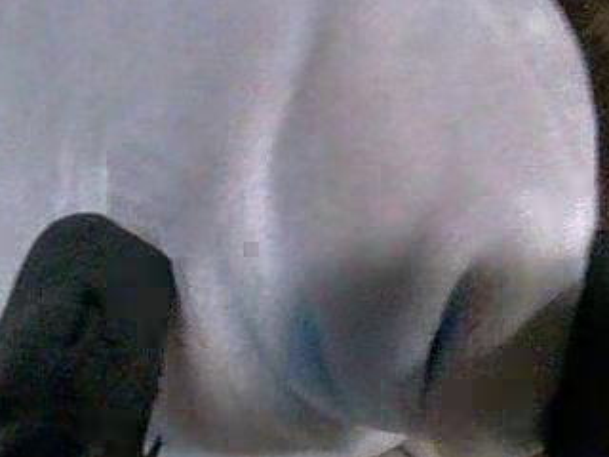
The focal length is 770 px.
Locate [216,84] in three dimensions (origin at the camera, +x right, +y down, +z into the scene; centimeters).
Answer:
(-1.0, -1.6, 8.7)

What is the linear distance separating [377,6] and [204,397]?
0.177 ft

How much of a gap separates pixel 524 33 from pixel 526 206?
0.018m

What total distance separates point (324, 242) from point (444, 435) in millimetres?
25

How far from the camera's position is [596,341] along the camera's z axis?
0.078m

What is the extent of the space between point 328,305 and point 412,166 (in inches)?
0.70

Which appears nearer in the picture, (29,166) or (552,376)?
(552,376)

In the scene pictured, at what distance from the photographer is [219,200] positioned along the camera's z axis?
8.8 centimetres

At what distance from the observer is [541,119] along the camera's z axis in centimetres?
7.9

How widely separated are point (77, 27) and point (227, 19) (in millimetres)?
27

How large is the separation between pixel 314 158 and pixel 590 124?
2.9 centimetres

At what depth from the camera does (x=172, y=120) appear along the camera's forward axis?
0.298ft

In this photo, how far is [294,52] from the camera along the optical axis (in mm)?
81

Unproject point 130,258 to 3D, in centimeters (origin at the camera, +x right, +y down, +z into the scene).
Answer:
(-2.0, 0.3, 8.8)

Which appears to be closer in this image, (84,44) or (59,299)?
(59,299)

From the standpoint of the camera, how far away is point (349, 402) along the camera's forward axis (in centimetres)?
8.9

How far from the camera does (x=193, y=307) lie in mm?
93

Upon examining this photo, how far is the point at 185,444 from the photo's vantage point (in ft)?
0.366

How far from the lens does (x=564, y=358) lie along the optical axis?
0.267ft

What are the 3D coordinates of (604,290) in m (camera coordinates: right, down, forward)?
(0.030, 0.006, 0.078)

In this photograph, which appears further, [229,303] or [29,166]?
[29,166]
